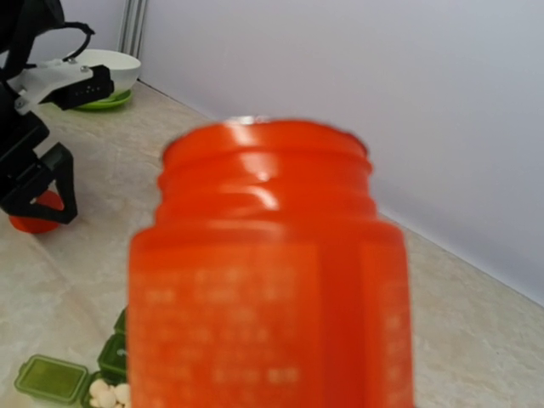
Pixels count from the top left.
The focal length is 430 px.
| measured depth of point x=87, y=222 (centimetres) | 40.5 |
